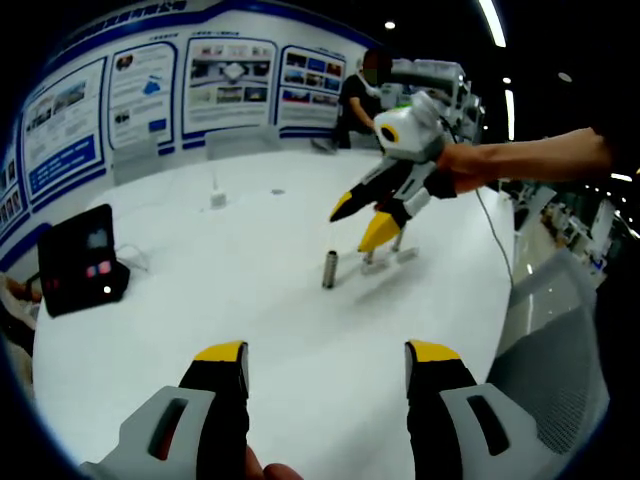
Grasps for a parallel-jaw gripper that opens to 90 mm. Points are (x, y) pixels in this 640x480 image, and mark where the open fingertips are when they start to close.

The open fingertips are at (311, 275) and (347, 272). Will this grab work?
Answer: Yes

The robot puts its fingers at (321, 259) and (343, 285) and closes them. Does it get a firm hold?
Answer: Yes

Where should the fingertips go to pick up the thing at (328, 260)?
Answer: [[315, 270], [343, 274]]

